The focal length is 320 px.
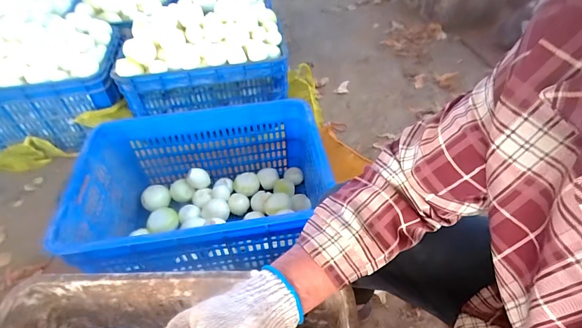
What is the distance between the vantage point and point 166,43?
106.4cm

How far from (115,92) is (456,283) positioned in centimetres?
109.0

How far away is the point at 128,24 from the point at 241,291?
1.546 meters

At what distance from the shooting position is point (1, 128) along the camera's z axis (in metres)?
1.084

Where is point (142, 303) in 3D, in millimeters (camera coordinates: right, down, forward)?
(-257, 242, 559)

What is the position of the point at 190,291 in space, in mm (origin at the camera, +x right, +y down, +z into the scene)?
(-166, 212, 536)

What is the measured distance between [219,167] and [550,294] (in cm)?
87.2

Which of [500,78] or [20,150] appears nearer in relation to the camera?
[500,78]

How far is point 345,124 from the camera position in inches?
48.60

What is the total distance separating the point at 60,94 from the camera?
3.466ft

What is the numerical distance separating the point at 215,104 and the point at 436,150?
3.175 ft

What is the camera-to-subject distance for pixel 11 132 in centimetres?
110.1

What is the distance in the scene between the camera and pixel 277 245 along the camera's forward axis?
0.684 m

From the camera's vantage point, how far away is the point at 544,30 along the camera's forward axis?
192 millimetres

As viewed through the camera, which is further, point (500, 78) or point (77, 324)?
point (77, 324)

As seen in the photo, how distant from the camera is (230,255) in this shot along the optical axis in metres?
0.675

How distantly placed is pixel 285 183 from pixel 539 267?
0.772 m

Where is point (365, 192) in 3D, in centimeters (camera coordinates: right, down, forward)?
(7.5, 2.9, 32.4)

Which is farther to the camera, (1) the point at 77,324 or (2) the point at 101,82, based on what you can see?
(2) the point at 101,82

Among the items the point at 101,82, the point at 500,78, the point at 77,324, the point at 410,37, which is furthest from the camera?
the point at 410,37

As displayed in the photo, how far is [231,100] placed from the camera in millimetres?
1141

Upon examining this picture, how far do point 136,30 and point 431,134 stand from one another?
43.80 inches

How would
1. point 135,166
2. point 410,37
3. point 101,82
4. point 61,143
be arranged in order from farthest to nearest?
point 410,37, point 61,143, point 101,82, point 135,166
